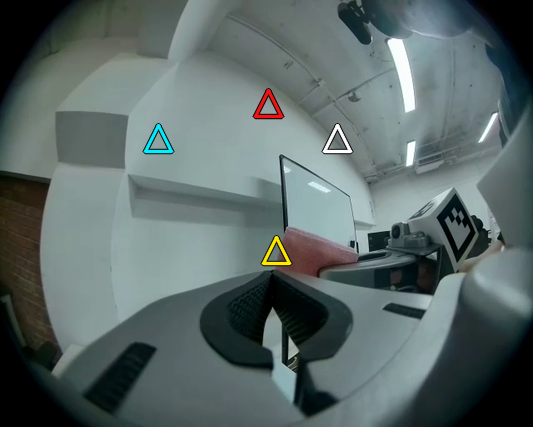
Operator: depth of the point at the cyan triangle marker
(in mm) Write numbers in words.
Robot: four hundred twenty-eight millimetres
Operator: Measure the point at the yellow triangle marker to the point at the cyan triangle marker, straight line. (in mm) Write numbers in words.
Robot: nine hundred ninety-three millimetres
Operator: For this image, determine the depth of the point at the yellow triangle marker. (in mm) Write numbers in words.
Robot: nine hundred thirty-one millimetres
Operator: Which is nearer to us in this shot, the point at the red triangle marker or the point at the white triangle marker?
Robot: the point at the red triangle marker
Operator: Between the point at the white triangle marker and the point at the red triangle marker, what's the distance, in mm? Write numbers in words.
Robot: one thousand eight hundred twenty-six millimetres
